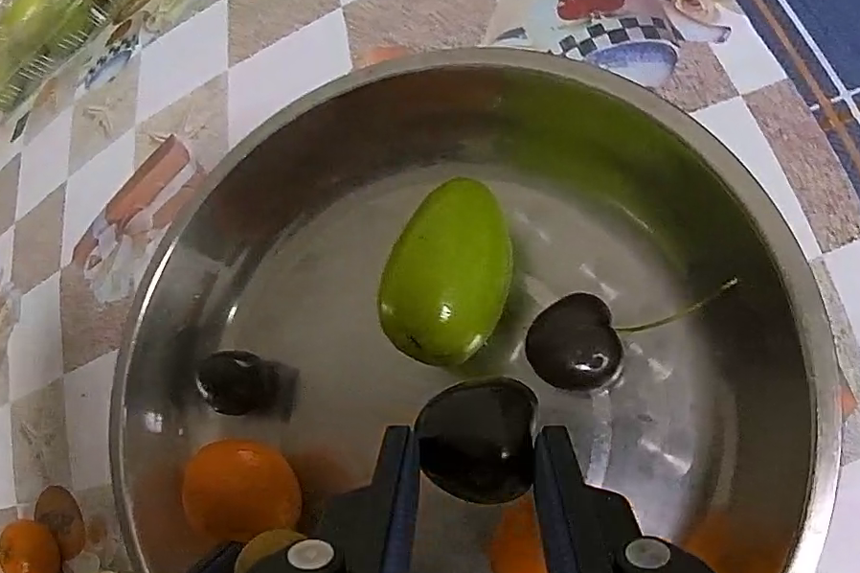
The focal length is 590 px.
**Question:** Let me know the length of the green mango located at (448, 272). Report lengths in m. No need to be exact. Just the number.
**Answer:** 0.05

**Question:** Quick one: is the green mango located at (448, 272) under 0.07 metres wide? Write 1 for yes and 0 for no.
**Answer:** 1

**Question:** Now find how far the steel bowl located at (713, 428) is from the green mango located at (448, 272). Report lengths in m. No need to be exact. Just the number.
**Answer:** 0.09

